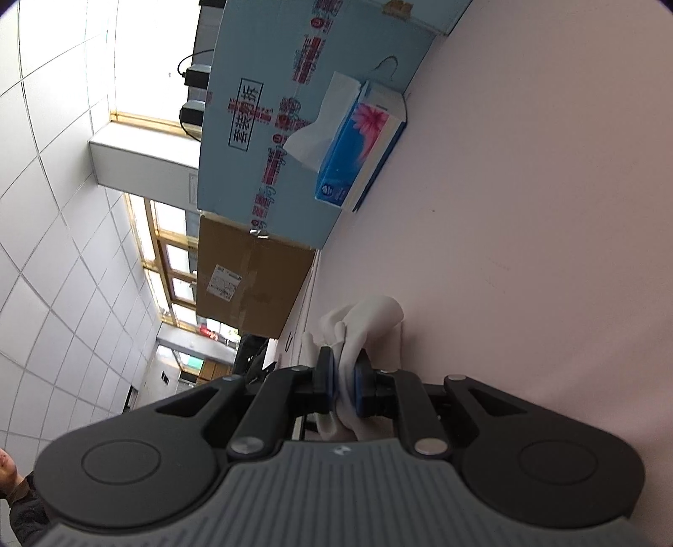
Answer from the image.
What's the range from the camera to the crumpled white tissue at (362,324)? 12.5 cm
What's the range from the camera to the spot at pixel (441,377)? 13.4 cm
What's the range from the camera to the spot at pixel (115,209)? 276.6 cm
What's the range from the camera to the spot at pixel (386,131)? 32.4 cm
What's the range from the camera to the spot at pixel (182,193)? 233.0 cm
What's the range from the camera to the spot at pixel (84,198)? 210.6 cm
